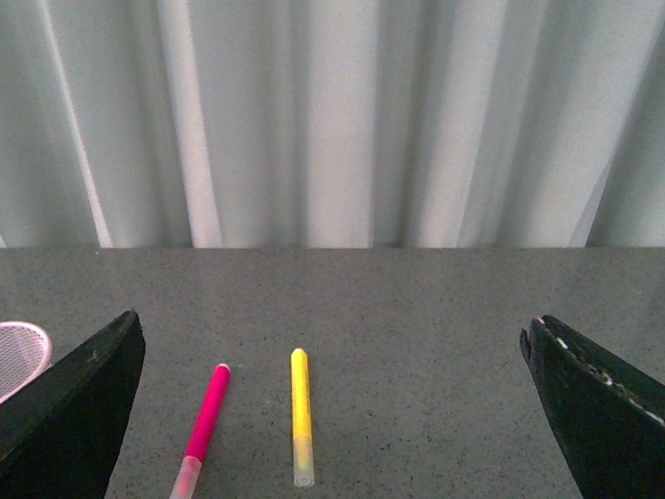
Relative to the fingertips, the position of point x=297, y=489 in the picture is lower.
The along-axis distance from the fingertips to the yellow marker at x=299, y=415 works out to 18.4 cm.
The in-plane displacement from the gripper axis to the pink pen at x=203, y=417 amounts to 8.2 cm left and 27.0 cm down.
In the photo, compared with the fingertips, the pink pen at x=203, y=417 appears lower.
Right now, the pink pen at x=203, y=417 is 33.7 cm from the gripper tips.
